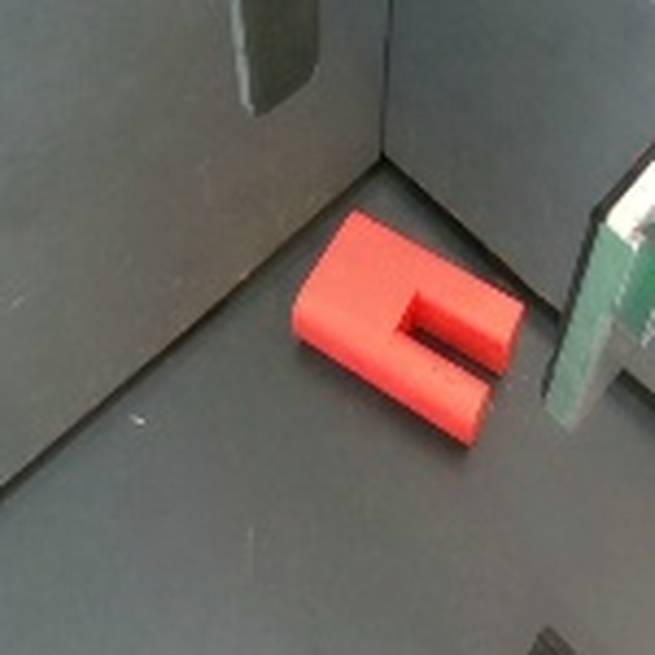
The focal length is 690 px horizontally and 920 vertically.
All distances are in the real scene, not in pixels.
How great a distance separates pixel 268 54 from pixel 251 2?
0.01m

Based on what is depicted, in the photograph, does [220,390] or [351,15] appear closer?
[220,390]

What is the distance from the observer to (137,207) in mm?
345

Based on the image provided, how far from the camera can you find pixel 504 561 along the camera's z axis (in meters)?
0.30

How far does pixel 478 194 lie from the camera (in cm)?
37.6

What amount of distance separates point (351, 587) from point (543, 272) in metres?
0.16

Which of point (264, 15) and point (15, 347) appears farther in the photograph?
point (15, 347)

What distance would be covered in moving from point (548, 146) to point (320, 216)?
130 mm

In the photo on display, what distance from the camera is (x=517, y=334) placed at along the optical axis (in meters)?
0.35

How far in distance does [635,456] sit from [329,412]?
0.15 metres

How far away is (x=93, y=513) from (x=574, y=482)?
0.734 ft

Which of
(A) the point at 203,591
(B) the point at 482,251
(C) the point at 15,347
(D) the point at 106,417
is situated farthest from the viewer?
(B) the point at 482,251

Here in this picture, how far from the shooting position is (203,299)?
362 mm

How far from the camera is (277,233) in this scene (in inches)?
14.99

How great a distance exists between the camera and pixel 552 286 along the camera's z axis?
0.35 meters

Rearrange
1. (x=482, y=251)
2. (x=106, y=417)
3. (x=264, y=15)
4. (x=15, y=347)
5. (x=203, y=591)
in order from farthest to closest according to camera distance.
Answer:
(x=482, y=251), (x=106, y=417), (x=15, y=347), (x=203, y=591), (x=264, y=15)

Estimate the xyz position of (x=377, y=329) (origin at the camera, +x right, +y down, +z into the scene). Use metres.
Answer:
(0.025, 0.001, 0.333)

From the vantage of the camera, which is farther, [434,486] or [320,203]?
[320,203]

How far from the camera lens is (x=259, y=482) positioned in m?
0.32

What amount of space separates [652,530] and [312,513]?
156mm

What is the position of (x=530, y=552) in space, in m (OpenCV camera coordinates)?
(0.091, 0.075, 0.299)

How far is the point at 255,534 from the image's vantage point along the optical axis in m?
0.31

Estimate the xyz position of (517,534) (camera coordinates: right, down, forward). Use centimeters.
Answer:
(8.6, 7.1, 30.4)
